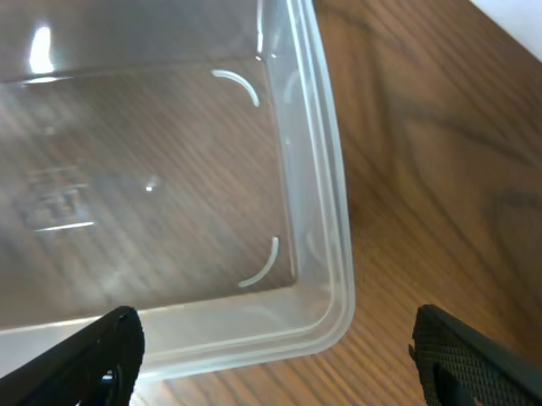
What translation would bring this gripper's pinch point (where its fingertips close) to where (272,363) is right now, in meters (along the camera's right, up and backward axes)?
(0.001, -0.067, -0.136)

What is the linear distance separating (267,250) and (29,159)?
0.560 ft

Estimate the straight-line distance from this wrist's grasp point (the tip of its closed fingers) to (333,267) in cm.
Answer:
5.2

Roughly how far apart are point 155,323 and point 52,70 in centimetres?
18.7

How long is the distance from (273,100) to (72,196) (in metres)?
0.150

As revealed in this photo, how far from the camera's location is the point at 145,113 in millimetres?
251

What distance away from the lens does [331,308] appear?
0.456 ft

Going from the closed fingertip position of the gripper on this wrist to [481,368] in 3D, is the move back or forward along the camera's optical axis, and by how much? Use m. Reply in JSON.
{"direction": "back", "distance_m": 0.029}

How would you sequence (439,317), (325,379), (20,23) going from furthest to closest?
(20,23)
(325,379)
(439,317)

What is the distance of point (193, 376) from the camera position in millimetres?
229

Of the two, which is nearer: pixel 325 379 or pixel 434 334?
pixel 434 334

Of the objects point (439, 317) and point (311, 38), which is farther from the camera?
point (311, 38)

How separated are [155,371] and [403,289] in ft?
0.535

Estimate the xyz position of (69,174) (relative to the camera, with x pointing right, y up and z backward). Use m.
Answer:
(-0.135, 0.019, -0.244)

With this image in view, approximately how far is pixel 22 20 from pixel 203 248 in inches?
8.20

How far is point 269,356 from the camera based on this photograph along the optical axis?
0.450 feet

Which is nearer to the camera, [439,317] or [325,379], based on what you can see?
[439,317]

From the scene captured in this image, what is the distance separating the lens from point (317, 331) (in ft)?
0.454

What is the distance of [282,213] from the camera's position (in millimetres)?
244

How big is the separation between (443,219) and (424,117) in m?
0.072

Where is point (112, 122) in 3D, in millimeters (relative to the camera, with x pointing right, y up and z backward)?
(-108, 55, -249)

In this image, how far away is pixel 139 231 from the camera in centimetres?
24.0

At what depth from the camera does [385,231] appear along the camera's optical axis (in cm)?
24.4

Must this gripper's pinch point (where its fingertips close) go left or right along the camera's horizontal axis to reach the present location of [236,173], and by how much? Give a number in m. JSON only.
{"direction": "left", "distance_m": 0.023}

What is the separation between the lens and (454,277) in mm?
241

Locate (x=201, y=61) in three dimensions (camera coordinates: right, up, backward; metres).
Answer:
(-0.049, 0.100, -0.257)

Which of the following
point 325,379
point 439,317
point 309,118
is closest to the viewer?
point 439,317
